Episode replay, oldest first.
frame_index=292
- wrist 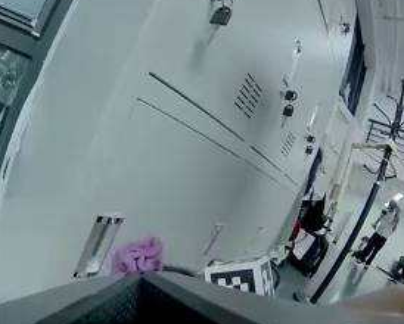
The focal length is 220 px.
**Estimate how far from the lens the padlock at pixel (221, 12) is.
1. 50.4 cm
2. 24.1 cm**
2.

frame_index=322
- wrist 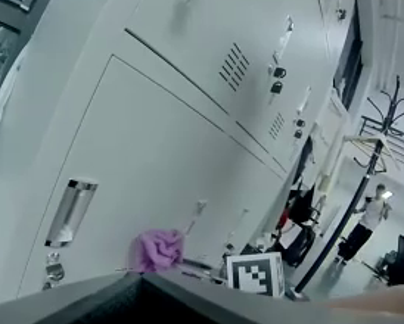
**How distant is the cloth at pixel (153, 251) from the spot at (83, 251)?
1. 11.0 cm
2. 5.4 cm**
1.

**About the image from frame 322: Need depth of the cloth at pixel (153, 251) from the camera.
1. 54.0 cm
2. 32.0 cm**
2.

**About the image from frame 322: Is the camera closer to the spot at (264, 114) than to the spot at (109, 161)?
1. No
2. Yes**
1.

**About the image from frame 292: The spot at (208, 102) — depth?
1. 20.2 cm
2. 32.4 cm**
2.

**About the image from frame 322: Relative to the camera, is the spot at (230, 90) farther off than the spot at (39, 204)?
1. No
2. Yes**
2.

